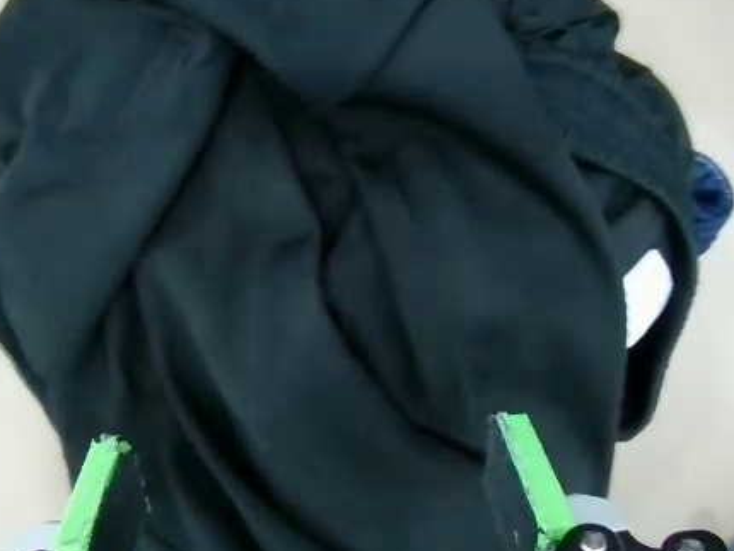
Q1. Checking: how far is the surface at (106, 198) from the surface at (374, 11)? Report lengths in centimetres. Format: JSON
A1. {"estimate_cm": 8.5}

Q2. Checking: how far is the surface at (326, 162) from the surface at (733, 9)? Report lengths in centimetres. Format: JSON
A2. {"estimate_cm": 23.1}

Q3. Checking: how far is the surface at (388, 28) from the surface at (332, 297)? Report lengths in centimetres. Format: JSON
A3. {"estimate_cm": 6.8}

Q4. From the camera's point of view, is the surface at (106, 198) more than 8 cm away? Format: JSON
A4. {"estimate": true}

